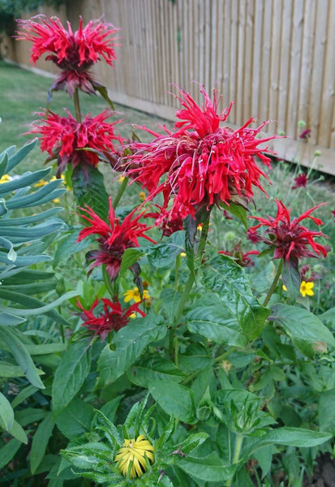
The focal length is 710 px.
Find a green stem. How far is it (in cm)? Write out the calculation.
Pixel: (188, 289)
Edges: (169, 352), (208, 217)
Size in pixels = sqrt((208 - 169)**2 + (352 - 217)**2) = 141 px
Real size ~ 8.4 cm
Depth = focal length * real size / size in pixels = 710 * 8.4 / 141 = 42.3 cm
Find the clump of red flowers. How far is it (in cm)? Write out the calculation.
Pixel: (200, 159)
Edges: (126, 170), (264, 149)
Size in pixels = sqrt((264 - 126)**2 + (170 - 149)**2) = 140 px
Real size ~ 7.2 cm
Depth = focal length * real size / size in pixels = 710 * 7.2 / 140 = 36.5 cm
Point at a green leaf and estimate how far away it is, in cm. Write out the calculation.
Pixel: (288, 439)
Edges: (243, 448), (329, 433)
Size in pixels = sqrt((329 - 243)**2 + (448 - 433)**2) = 87 px
Real size ~ 4.7 cm
Depth = focal length * real size / size in pixels = 710 * 4.7 / 87 = 38.4 cm
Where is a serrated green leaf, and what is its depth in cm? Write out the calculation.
Pixel: (235, 294)
Edges: (212, 259), (259, 332)
Size in pixels = sqrt((259 - 212)**2 + (332 - 259)**2) = 87 px
Real size ~ 4.6 cm
Depth = focal length * real size / size in pixels = 710 * 4.6 / 87 = 37.5 cm
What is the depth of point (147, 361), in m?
0.45
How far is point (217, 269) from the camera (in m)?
0.39
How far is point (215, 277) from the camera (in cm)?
38.8
